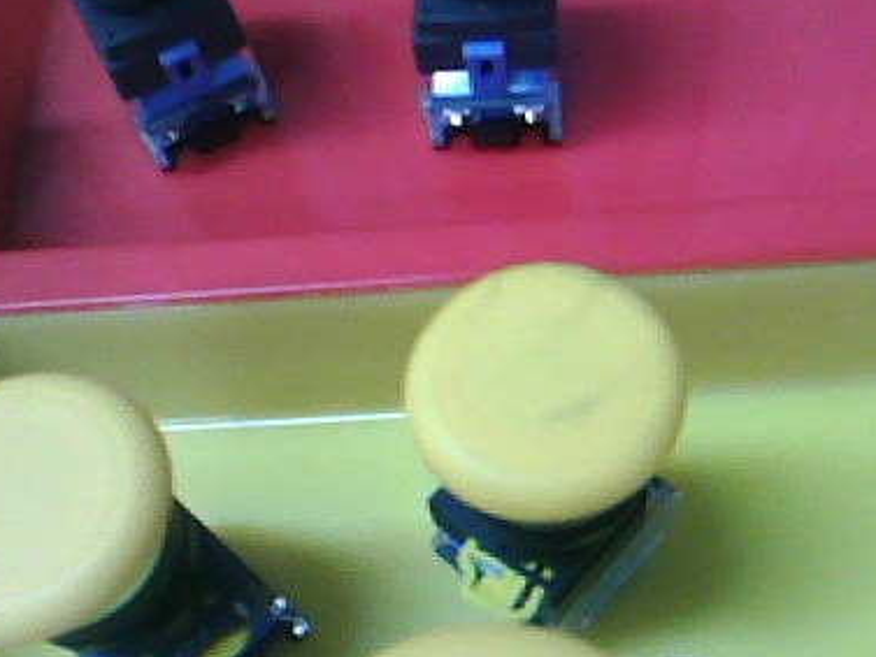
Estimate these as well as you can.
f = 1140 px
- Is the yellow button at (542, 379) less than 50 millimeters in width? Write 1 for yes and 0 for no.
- 1
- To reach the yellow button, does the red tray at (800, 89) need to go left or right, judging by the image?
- Left
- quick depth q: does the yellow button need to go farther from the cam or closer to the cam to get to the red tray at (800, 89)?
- Farther
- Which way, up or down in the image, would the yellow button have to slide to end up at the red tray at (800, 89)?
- Up
